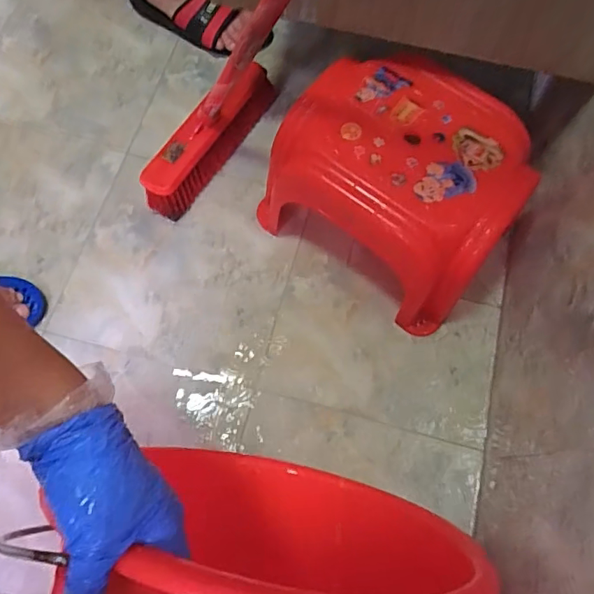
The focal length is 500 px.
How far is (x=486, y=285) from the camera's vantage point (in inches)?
28.40

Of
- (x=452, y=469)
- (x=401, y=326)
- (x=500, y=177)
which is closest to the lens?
(x=500, y=177)

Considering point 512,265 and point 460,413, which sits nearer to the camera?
point 460,413

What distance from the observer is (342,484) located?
0.561m

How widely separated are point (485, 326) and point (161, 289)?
1.527 ft

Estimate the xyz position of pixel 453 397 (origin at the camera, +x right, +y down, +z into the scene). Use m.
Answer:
(0.208, 0.133, 0.663)

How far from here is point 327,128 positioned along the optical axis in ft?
1.934

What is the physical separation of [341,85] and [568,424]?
444mm

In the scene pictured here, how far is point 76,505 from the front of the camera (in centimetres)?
25.8

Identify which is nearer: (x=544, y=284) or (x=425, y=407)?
(x=544, y=284)

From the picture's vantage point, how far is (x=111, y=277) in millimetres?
732

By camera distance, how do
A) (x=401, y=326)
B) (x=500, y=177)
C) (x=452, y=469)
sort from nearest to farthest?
1. (x=500, y=177)
2. (x=452, y=469)
3. (x=401, y=326)

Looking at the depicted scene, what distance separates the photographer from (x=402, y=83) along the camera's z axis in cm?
60.6

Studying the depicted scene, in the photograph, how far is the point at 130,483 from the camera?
10.59 inches

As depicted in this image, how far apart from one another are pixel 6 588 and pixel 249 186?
60.9cm

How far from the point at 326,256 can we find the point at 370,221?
0.176 metres

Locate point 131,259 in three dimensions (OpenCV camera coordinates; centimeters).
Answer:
(-24.4, -5.5, 73.4)

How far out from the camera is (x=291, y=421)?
656 mm

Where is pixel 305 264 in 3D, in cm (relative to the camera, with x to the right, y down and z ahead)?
(1.3, -4.7, 72.7)

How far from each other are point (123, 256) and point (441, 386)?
19.21 inches

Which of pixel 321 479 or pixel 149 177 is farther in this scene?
pixel 149 177

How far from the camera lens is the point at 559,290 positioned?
1.816ft

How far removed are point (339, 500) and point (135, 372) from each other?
0.316 metres
